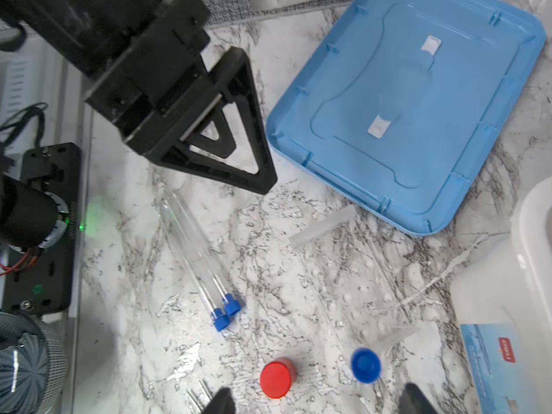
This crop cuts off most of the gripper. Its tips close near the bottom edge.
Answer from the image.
**Question:** i need the depth for the red-capped vial at (x=277, y=374)
A) 26.9 centimeters
B) 17.6 centimeters
**Answer:** A

**Question:** i need the depth for the blue lid at (x=390, y=115)
A) 37.1 centimeters
B) 17.8 centimeters
**Answer:** A

**Question:** Tell me whether the red-capped vial at (x=277, y=374) is left or right of the end effector.
A) left
B) right
**Answer:** A

